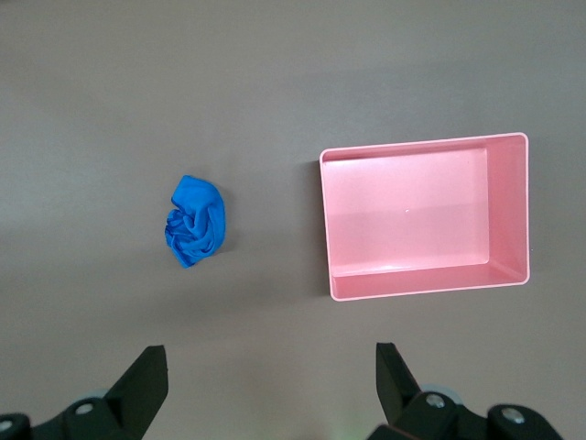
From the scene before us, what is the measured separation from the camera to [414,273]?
639 millimetres

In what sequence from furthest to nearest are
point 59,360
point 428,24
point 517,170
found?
point 59,360, point 428,24, point 517,170

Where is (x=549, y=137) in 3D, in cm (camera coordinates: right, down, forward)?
(45.1, -14.8, 62.2)

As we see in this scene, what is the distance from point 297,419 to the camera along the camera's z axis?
70.1 centimetres

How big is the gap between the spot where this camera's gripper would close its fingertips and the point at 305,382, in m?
0.585

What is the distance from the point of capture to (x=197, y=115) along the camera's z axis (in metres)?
0.622

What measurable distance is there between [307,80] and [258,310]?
426 millimetres

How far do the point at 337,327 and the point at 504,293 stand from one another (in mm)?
320

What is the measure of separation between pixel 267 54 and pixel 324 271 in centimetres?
39.7

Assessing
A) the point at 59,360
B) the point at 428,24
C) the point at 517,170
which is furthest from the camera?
the point at 59,360

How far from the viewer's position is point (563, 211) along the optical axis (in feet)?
2.098

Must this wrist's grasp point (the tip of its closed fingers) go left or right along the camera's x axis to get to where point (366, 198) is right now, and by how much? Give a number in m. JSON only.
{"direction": "right", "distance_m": 0.139}

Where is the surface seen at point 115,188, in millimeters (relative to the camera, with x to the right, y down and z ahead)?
(-326, -60, 641)

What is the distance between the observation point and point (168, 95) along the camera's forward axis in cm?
61.7

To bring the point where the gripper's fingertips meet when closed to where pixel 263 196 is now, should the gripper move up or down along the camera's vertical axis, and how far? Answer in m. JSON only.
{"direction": "up", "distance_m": 0.105}

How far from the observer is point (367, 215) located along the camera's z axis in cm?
64.2

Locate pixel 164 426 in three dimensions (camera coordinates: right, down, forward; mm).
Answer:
(-263, 411, 704)

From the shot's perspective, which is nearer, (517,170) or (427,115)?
(517,170)

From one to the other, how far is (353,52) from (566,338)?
667 mm

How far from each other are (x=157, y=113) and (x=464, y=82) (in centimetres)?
54.0

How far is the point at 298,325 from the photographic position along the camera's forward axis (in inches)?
26.52

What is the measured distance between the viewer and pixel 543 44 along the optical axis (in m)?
0.601

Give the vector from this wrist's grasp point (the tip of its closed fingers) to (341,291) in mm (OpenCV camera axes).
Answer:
(89, 57, 433)

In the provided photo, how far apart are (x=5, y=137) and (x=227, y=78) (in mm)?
412

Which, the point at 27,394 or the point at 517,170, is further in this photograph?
the point at 27,394

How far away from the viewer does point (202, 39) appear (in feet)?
1.979
